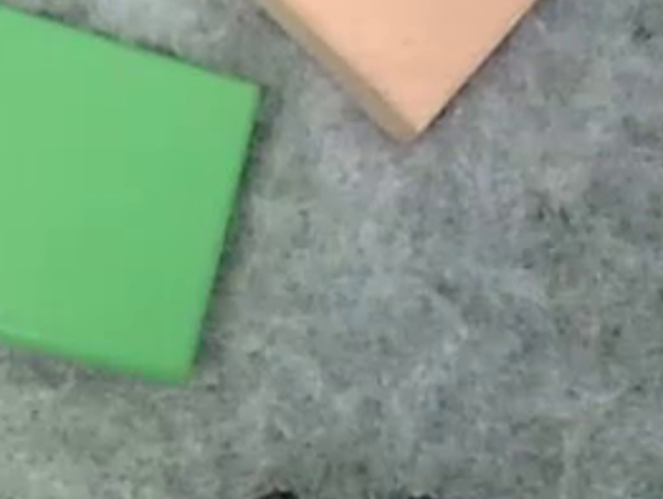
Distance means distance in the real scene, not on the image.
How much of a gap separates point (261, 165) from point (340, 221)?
11mm

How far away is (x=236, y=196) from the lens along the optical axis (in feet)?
0.44

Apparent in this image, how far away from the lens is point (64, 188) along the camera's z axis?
0.12m

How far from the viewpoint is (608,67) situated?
0.485 ft

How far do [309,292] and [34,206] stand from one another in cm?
3.3

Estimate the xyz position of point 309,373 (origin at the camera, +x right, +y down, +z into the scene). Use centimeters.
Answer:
(-0.3, 1.5, 13.4)

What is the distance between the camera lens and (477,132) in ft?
0.47

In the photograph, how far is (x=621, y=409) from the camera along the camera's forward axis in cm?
14.1

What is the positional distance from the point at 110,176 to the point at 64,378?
2.3cm

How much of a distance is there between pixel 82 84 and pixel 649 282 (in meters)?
0.07

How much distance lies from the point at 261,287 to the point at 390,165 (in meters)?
0.02

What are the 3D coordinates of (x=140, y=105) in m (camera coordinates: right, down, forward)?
(-0.021, -0.015, 0.126)

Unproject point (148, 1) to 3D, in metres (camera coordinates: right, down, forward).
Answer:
(-0.021, -0.028, 0.137)

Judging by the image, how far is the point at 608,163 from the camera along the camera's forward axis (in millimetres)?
146

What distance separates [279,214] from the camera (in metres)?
0.14

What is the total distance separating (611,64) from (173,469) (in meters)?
0.07

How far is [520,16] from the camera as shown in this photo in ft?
0.46

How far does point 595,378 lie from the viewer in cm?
14.1
